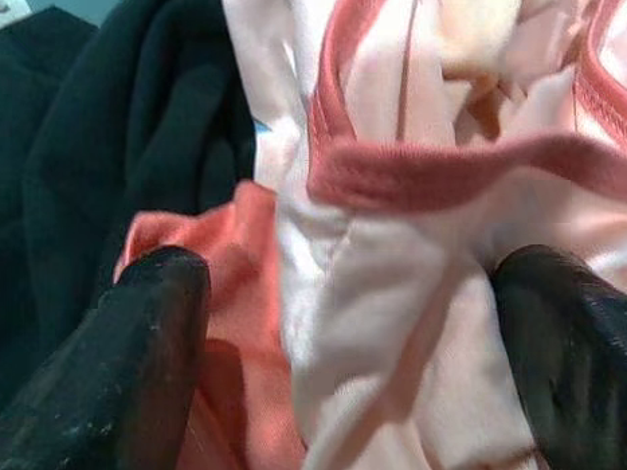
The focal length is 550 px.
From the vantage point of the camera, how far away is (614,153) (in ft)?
0.304

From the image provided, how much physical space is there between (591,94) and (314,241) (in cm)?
7.7

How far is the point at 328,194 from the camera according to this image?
8.2cm

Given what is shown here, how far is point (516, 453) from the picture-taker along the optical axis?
0.271 ft

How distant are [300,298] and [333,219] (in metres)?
0.014

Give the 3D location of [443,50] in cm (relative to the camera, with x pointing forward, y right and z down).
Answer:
(10.9, 2.6, -3.7)

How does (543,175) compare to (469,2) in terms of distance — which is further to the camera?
(469,2)

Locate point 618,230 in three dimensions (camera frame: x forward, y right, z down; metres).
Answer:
(0.097, 0.055, -0.001)

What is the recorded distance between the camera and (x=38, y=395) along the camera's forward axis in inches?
2.33

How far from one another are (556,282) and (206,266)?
0.057m

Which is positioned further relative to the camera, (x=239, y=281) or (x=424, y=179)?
(x=239, y=281)

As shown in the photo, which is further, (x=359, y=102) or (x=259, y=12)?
(x=259, y=12)

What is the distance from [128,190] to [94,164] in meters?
0.013

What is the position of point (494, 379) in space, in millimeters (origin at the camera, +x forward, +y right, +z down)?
(85, 29, 23)

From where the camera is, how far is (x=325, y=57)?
0.334 feet

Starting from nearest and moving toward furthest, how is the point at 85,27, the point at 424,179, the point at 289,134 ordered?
the point at 424,179, the point at 289,134, the point at 85,27

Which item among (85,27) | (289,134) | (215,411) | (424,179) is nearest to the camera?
(424,179)

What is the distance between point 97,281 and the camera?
14.2cm

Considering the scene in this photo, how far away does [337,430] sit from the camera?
8.3cm

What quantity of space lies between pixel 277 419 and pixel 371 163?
4.9cm

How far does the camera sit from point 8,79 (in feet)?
0.590

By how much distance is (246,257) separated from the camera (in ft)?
0.378

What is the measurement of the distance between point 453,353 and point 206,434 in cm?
4.6
